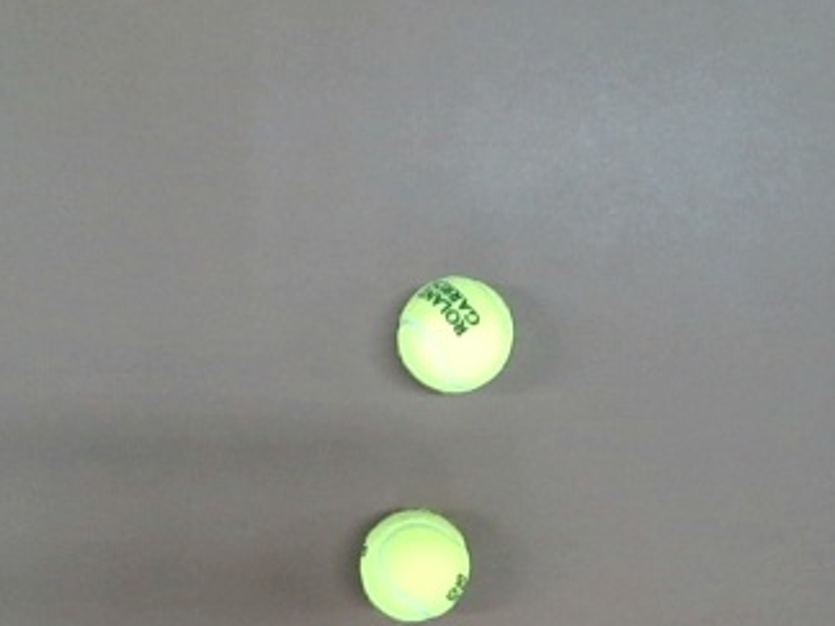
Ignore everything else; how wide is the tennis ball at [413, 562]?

6.3 cm

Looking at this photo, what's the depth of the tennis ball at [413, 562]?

59.0 cm

